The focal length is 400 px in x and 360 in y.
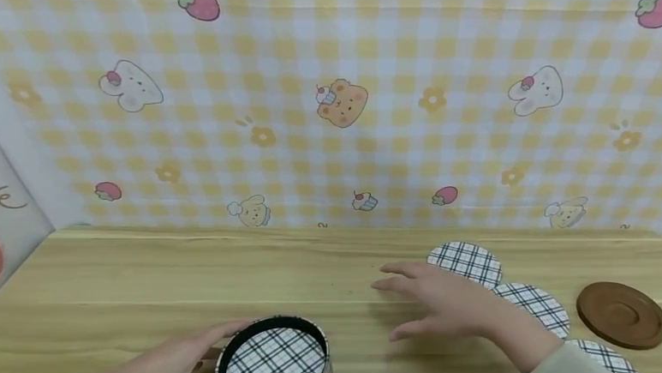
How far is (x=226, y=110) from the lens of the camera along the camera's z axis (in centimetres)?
54.3

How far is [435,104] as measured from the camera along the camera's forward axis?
1.692 feet

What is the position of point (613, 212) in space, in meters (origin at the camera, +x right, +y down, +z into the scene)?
(0.456, 0.044, 0.602)

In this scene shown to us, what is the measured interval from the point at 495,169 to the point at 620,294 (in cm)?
25.7

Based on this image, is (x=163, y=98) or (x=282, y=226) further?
(x=282, y=226)

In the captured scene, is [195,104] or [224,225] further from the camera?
[224,225]

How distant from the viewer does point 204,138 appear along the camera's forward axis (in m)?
0.572

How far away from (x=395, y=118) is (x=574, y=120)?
24.7 centimetres

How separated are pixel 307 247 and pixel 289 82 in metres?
0.269

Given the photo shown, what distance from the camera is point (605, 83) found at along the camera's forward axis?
486mm

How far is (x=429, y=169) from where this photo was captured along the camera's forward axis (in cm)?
57.7

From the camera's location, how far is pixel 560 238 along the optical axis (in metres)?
0.606

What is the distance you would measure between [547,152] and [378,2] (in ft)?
1.074

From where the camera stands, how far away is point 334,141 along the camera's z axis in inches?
21.66

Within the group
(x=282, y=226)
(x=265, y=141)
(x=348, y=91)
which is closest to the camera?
(x=348, y=91)

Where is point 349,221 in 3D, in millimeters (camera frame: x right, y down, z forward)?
(30, 63, 644)

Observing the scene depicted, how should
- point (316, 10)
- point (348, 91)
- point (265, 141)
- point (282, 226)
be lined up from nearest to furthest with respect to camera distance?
point (316, 10) → point (348, 91) → point (265, 141) → point (282, 226)

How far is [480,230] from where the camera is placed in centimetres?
63.7

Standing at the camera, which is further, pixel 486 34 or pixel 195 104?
pixel 195 104

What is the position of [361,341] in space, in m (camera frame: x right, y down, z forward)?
(0.037, 0.211, 0.474)

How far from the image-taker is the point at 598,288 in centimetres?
51.8

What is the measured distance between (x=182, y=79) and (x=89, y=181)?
244mm

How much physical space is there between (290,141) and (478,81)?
0.853ft
